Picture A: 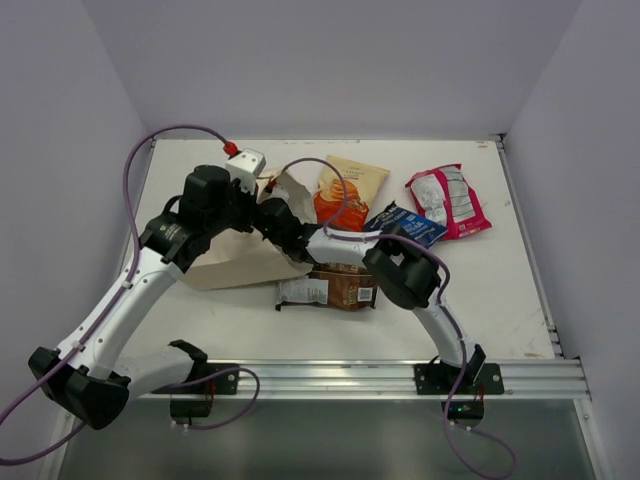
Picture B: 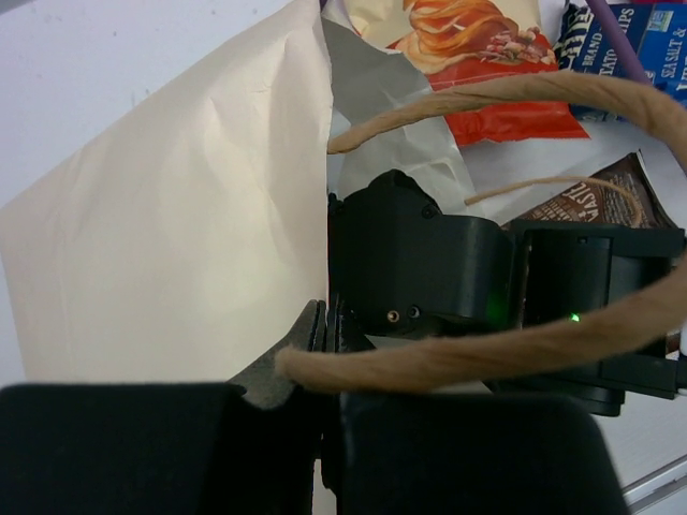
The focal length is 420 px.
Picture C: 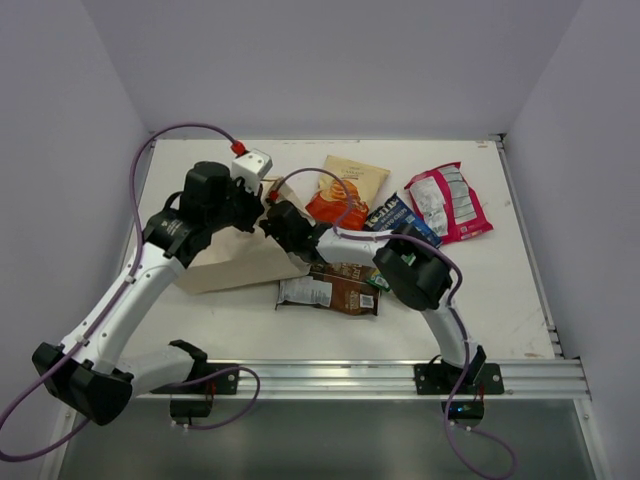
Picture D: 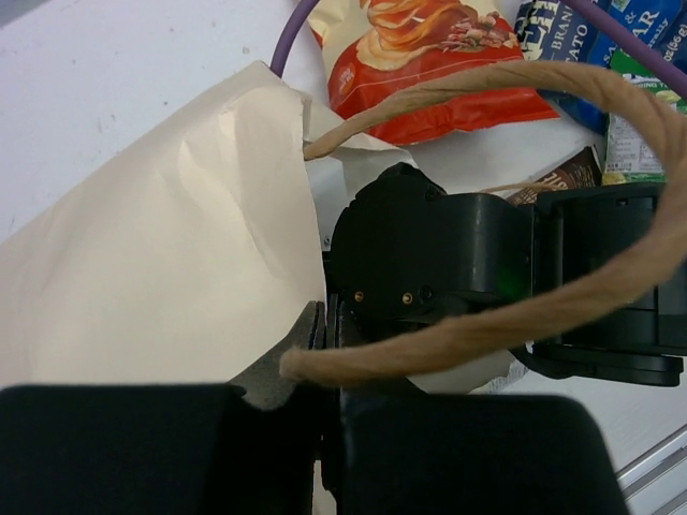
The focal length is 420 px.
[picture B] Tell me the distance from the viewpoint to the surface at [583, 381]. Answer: Approx. 17.6 cm
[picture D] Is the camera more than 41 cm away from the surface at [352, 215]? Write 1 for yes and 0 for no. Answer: 0
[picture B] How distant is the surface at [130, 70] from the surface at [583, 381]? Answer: Approx. 48.7 cm
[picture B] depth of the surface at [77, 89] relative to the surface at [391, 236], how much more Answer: Approx. 27.9 cm
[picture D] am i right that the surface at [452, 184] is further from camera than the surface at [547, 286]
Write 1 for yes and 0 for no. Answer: 1
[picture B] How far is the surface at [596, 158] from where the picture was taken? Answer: Approx. 41.7 cm
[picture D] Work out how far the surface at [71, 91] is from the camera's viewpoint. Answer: Approx. 42.6 cm
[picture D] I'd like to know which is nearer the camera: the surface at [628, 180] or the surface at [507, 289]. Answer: The surface at [507, 289]
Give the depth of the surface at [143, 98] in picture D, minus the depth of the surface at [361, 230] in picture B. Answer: 26.7 cm
